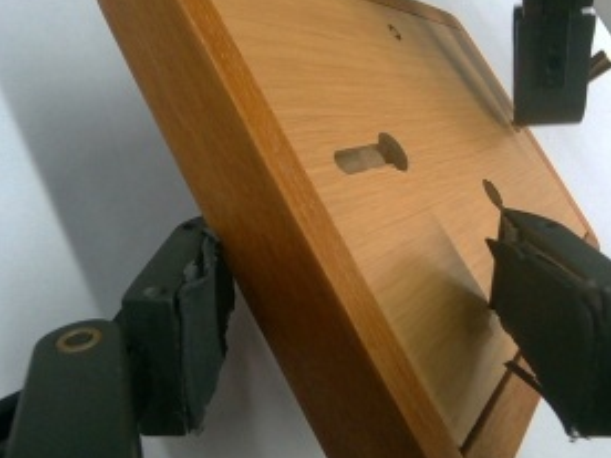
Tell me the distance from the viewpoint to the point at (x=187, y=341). about 69 millimetres
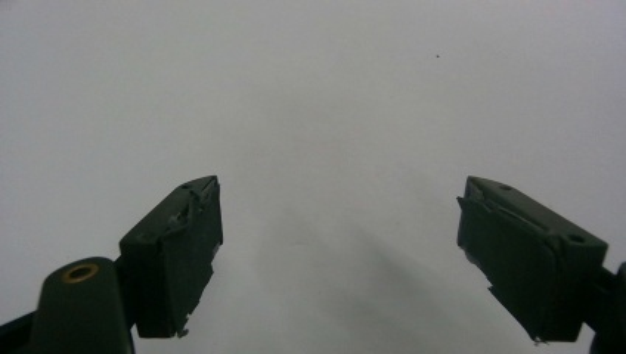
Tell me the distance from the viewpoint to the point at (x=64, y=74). about 158 millimetres
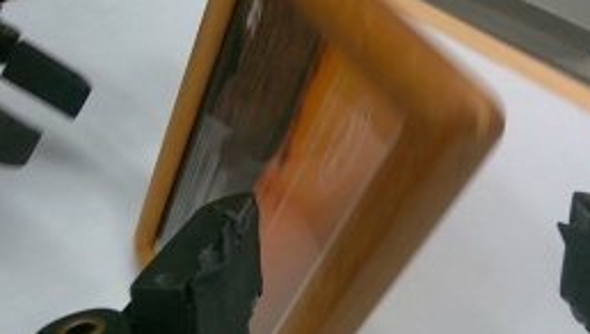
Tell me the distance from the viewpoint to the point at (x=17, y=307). about 250 millimetres
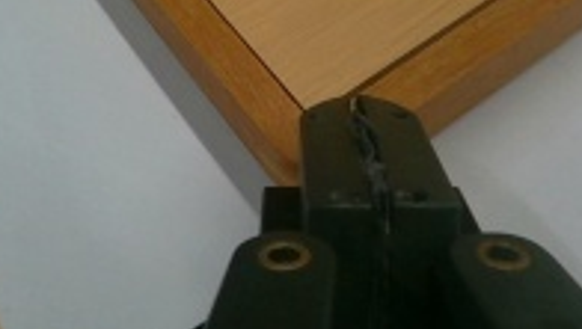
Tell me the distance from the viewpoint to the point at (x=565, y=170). about 128 millimetres
